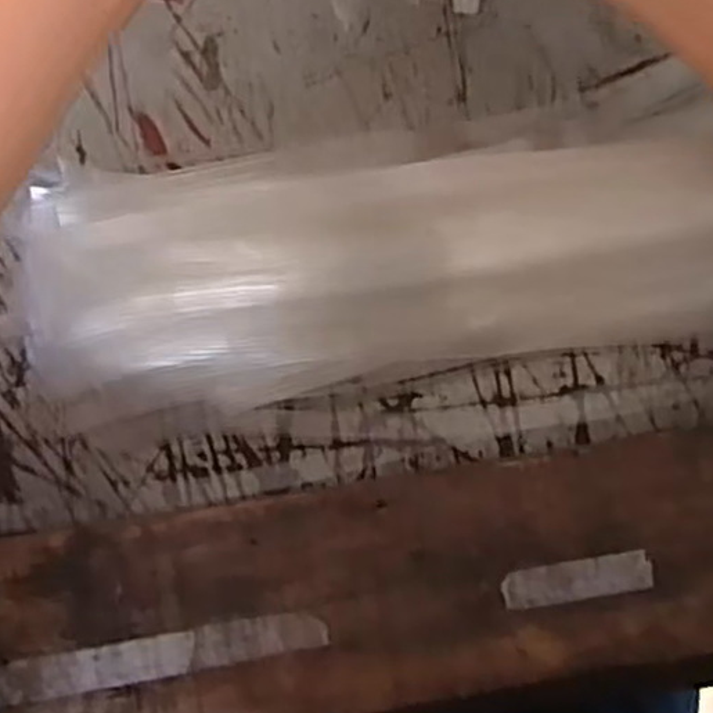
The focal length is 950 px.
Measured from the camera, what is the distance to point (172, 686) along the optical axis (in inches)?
10.58

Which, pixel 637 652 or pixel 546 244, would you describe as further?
pixel 546 244

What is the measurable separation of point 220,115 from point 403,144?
65 millimetres

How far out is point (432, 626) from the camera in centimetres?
27.0

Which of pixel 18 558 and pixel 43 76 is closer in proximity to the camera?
pixel 43 76

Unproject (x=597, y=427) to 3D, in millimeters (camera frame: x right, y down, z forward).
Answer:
(84, 25, 326)

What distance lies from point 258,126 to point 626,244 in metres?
0.134

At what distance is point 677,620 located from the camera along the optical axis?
269mm

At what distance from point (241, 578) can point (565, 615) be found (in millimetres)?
95

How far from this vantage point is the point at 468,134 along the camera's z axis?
33.9 centimetres

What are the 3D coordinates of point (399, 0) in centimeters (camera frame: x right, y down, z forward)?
(1.6, -12.7, 34.8)

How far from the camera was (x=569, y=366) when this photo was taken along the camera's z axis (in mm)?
329

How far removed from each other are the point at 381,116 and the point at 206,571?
0.170 meters

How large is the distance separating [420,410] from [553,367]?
4.9 centimetres

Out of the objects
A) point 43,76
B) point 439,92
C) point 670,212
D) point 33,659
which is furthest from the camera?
point 439,92

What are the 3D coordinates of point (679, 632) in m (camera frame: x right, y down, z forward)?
(0.095, 0.081, 0.269)

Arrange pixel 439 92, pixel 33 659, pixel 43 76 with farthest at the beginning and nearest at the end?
pixel 439 92, pixel 33 659, pixel 43 76

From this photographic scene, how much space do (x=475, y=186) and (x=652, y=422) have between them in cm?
10.3

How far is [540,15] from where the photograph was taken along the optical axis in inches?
13.72

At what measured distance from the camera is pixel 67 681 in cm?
26.8

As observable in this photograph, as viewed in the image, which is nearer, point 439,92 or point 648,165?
point 648,165

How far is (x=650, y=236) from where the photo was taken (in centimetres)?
30.9

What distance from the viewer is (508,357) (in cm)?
32.8
